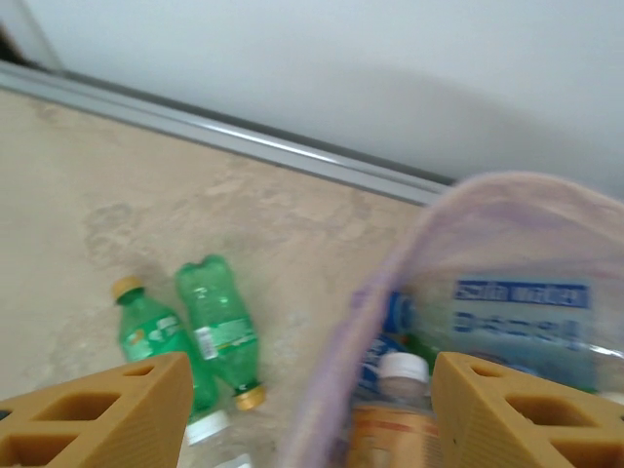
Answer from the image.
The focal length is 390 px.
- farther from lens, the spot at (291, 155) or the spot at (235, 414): the spot at (291, 155)
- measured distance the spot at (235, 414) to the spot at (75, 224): 29.6 centimeters
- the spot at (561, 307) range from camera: 22.8 centimeters
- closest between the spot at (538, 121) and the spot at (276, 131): the spot at (538, 121)
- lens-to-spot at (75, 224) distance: 46.6 centimeters
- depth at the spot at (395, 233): 50.8 centimeters
